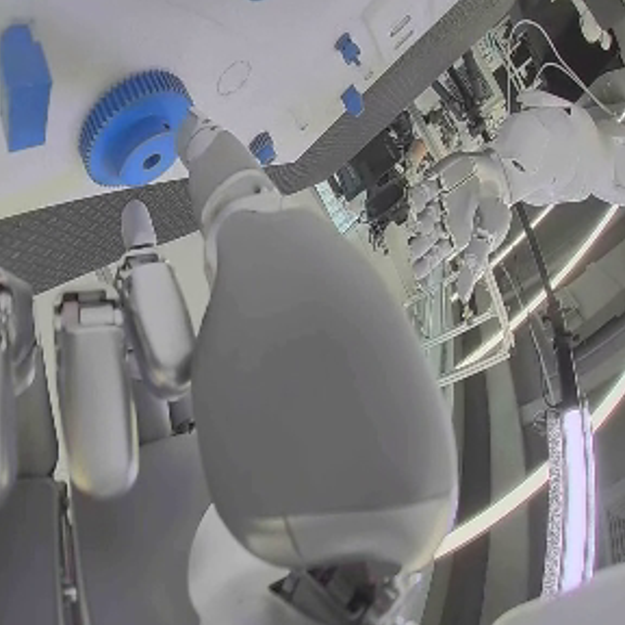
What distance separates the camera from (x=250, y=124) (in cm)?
21.6

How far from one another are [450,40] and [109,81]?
1.710 feet

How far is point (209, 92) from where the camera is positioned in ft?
0.47

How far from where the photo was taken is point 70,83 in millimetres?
69

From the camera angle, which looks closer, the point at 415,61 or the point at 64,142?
the point at 64,142

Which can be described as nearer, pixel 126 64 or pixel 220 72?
pixel 126 64

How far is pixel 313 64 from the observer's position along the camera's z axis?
0.648 ft

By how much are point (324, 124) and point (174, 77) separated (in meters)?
0.28

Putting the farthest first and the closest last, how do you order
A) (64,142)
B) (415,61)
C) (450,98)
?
(450,98) → (415,61) → (64,142)

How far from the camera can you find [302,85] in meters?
0.22

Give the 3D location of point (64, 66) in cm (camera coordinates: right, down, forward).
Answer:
(-8.4, -7.0, 6.1)

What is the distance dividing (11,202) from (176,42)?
115 mm

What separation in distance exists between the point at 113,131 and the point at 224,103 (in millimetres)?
89

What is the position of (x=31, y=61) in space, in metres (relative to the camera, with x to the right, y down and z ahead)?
(-0.070, -0.052, 0.039)

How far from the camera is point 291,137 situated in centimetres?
31.4

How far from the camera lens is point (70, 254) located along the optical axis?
7.50 inches

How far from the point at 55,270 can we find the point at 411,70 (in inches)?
20.98

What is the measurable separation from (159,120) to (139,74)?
0.02 m

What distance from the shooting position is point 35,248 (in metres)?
0.14

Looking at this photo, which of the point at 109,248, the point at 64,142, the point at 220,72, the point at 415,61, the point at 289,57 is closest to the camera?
the point at 64,142

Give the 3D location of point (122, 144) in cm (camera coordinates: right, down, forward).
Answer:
(-8.1, -5.9, 10.0)

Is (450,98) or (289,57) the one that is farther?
(450,98)

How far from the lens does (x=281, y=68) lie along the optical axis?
0.565 feet
